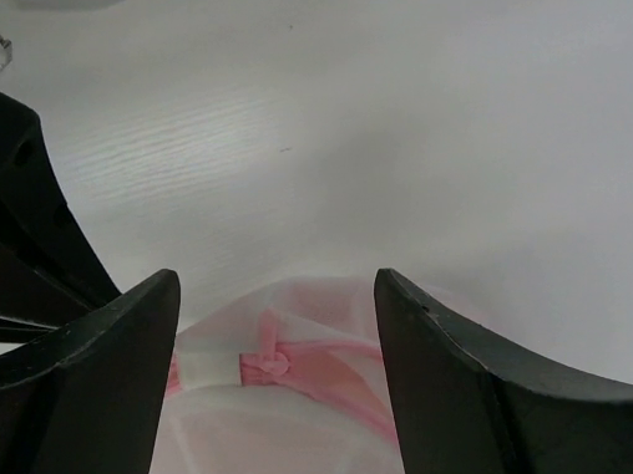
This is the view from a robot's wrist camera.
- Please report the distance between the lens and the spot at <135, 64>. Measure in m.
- roughly 0.317 metres
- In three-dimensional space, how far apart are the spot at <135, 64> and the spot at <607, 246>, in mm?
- roughly 316 millimetres
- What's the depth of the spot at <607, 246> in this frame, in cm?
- roughly 29.0 centimetres
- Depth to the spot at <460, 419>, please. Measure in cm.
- roughly 8.6 centimetres
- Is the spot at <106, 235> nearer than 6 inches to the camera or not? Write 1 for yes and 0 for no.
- 0
